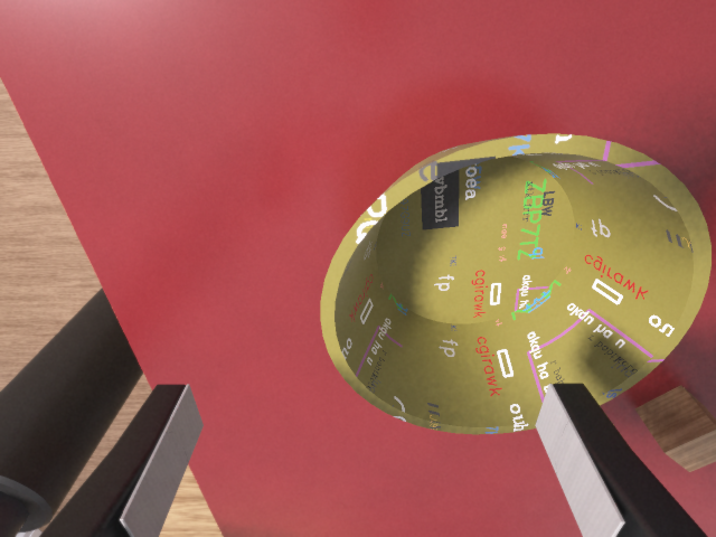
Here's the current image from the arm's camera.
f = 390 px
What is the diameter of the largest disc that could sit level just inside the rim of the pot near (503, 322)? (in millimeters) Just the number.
119
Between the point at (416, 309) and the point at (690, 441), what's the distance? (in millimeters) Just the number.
165
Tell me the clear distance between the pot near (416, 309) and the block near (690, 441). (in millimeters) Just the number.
101
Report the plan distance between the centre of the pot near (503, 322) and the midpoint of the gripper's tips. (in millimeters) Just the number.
48
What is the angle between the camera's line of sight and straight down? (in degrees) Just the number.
33
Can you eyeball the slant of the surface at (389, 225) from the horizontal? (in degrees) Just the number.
1
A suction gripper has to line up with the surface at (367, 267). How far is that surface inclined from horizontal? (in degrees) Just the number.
72
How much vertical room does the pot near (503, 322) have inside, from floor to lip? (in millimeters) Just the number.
50
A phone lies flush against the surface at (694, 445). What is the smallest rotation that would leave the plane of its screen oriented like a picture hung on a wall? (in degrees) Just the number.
89
